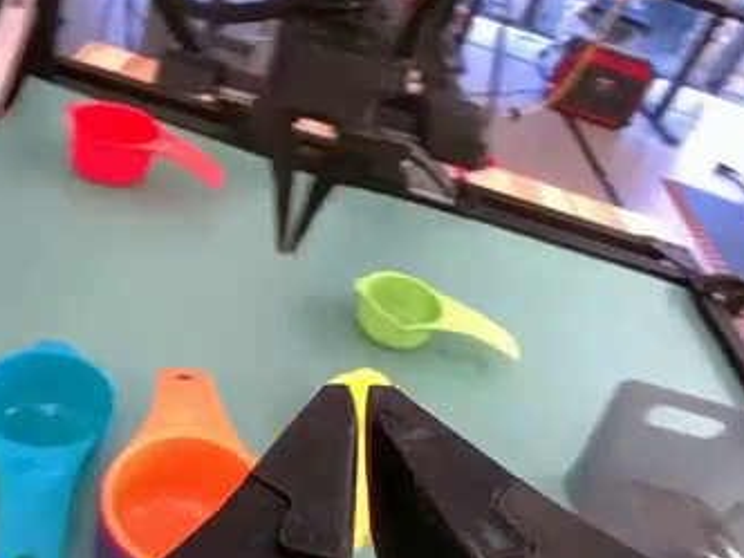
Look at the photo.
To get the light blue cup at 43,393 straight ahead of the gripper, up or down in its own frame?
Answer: down
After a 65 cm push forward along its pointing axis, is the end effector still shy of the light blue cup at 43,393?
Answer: nope
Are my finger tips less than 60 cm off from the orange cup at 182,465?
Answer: yep
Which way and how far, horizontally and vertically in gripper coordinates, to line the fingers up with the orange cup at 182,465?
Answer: left by 7.2 cm, down by 15.2 cm
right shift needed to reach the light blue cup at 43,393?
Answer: nope
